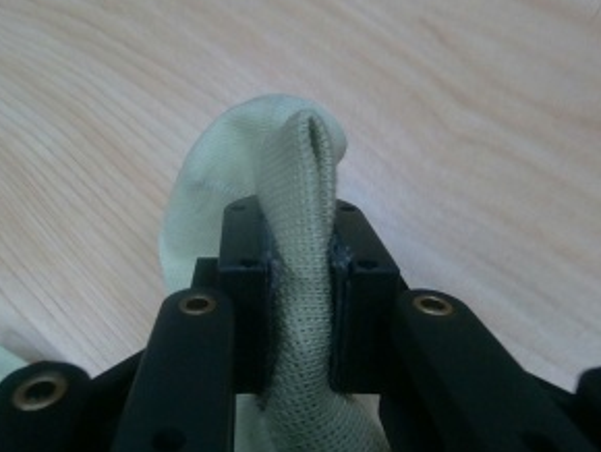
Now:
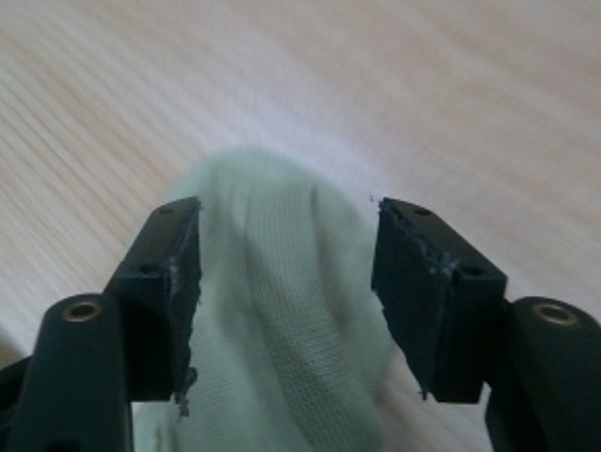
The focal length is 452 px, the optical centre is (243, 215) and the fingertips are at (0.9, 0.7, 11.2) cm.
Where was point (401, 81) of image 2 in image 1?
[405, 134]
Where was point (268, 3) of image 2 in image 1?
[285, 65]
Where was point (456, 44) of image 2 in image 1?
[453, 100]
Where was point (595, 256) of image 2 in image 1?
[581, 287]
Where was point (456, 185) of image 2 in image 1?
[457, 226]
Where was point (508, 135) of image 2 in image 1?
[501, 181]
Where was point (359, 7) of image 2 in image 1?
[365, 67]
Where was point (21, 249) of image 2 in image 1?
[77, 288]
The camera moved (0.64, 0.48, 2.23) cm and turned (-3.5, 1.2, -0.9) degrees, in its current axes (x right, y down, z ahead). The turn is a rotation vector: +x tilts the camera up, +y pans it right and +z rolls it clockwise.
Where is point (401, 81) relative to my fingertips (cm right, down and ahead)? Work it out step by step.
In image 1: (405, 134)
Lens distortion: small
Without the rotation = (405, 134) rotated by (3.5, -1.2, 0.9) degrees = (398, 108)
Shift in y = 108 − 81 = 27 px
Pixels from centre = 108 − 215 = -107 px
Depth = (focal length × move down − pixels from centre × move ahead) ÷ shift = (452 × 0.48 − (-107) × 2.23) ÷ 27 = (216.96 − (-238.61)) ÷ 27 = 455.57 ÷ 27 = 16.9 cm
Right of the camera = (x − centre x) × depth ÷ focal length = (401 − 243) × 16.9 ÷ 452 = 5.9 cm
Down from the camera = (y − centre y) × depth ÷ focal length = (81 − 215) × 16.9 ÷ 452 = -5.0 cm
Offset = (right, down, depth) − fingertips = (5.9, -5.0, 16.9) − (0.9, 0.7, 11.2) = (5.0, -5.7, 5.7) cm
Is that point where the fingertips would close? no
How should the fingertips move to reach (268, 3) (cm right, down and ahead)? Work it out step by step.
In image 1: (285, 65)
Lens distortion: small
Without the rotation = (285, 65) rotated by (3.5, -1.2, 0.9) degrees = (279, 35)
Shift in y = 35 − 3 = 32 px
Pixels from centre = 35 − 215 = -180 px
Depth = (focal length × move down − pixels from centre × move ahead) ÷ shift = (452 × 0.48 − (-180) × 2.23) ÷ 32 = (216.96 − (-401.4)) ÷ 32 = 618.36 ÷ 32 = 19.3 cm
Right of the camera = (x − centre x) × depth ÷ focal length = (268 − 243) × 19.3 ÷ 452 = 1.1 cm
Down from the camera = (y − centre y) × depth ÷ focal length = (3 − 215) × 19.3 ÷ 452 = -9.1 cm
Offset = (right, down, depth) − fingertips = (1.1, -9.1, 19.3) − (0.9, 0.7, 11.2) = (0.2, -9.8, 8.1) cm
Is that point where the fingertips would close? no
